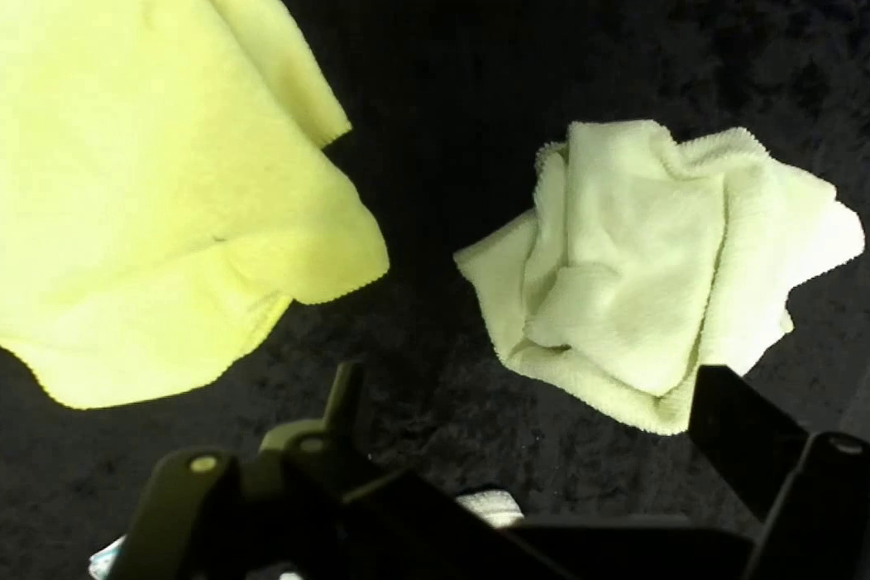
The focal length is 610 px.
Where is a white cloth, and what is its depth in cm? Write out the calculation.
Pixel: (634, 280)
Opposite edges: (541, 380), (756, 140)
Span in the image = √((756 - 541)² + (380 - 140)²) = 322 px
Real span ≈ 13.4 cm
Depth = focal length × real span / span in the image = 610 × 13.4 / 322 = 25.4 cm
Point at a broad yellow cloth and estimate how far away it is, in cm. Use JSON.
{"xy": [123, 205], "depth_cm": 21.8}
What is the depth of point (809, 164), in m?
0.303
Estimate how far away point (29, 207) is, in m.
0.213
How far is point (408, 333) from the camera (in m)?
0.294
